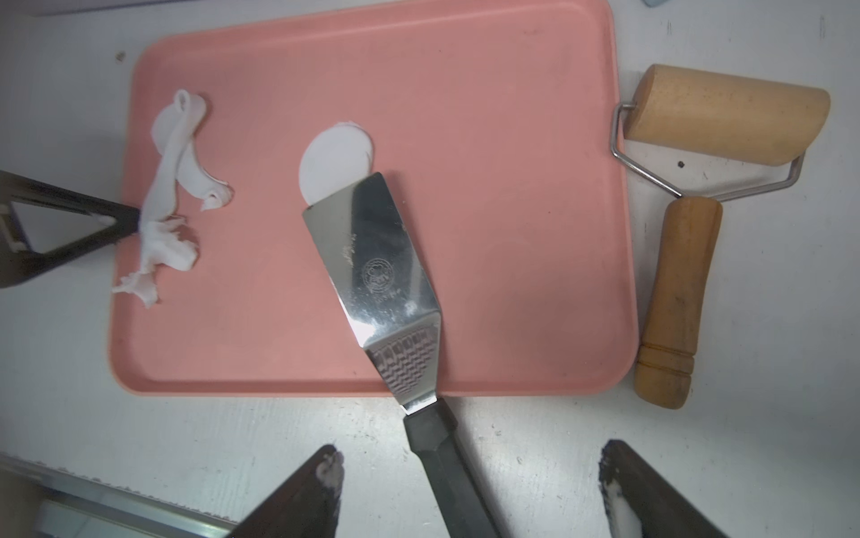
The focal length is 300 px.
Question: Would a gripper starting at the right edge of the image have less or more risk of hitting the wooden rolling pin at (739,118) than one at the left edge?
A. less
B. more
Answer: B

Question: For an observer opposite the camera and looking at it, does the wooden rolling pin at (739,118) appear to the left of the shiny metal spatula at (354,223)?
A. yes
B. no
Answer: A

